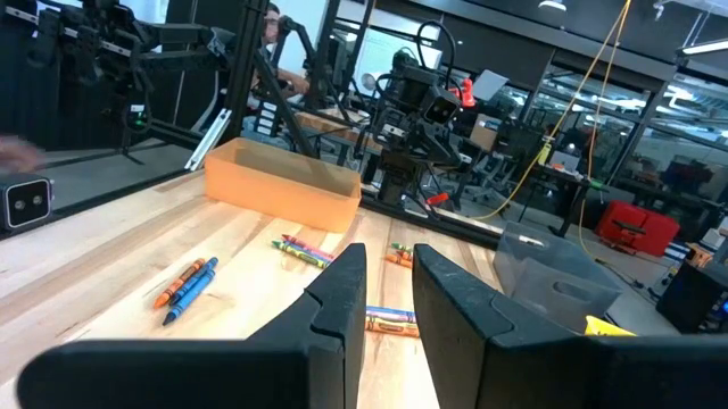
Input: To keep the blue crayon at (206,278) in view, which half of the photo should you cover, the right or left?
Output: right
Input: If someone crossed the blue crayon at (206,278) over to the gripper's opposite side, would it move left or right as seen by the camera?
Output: right
